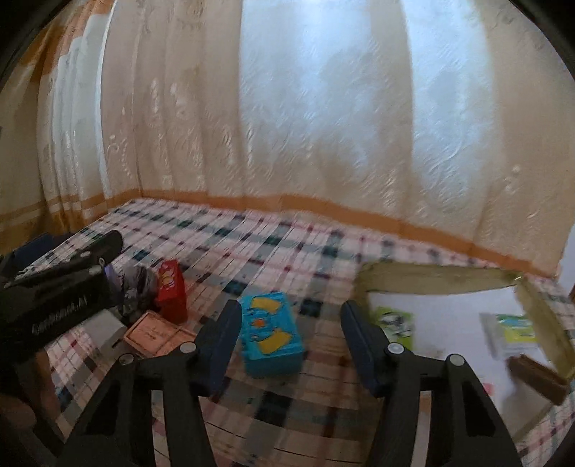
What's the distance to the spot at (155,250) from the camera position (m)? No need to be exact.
about 0.29 meters

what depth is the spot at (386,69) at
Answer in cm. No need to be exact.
about 20 centimeters

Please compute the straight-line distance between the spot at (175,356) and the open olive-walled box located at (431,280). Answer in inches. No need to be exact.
about 10 inches

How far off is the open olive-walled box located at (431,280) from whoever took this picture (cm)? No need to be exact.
about 21 centimeters

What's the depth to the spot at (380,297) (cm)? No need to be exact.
about 21 centimeters

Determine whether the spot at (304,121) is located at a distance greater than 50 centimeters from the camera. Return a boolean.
false

